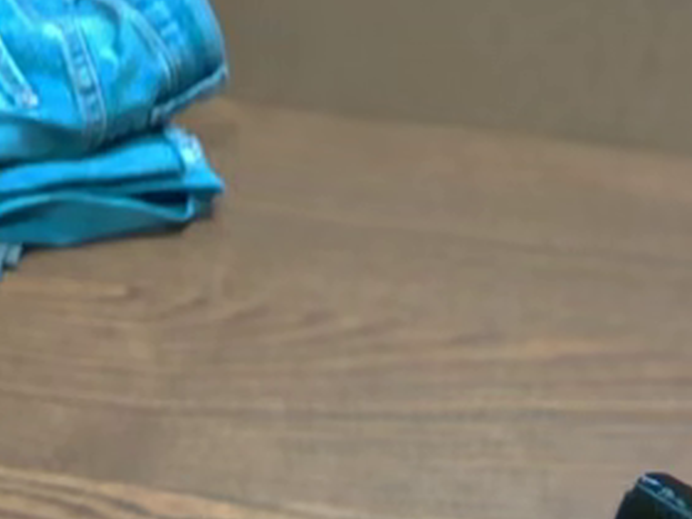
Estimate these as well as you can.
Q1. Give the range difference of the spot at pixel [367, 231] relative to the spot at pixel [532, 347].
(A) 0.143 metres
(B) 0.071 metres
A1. B

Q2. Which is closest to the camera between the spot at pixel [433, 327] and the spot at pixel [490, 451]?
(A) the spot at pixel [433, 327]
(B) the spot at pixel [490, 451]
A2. B

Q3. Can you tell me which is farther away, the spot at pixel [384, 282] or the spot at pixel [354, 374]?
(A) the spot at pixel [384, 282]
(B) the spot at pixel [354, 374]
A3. A

